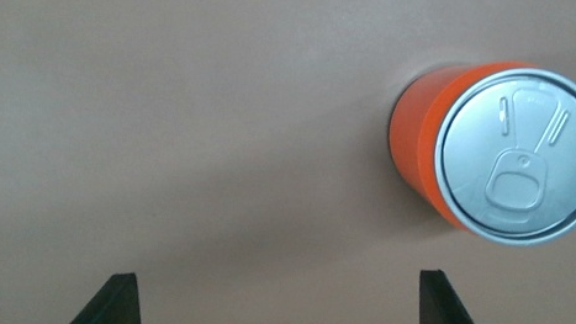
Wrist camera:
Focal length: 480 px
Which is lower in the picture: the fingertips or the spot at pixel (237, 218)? In the picture, the fingertips appear lower than the spot at pixel (237, 218).
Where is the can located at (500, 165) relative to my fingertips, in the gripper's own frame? Move the gripper 19.3 centimeters right, 3.1 centimeters down and 28.7 centimeters forward.
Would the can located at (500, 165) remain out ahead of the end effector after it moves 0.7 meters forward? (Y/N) N.
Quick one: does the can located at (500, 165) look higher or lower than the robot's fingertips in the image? The can located at (500, 165) is higher in the image.
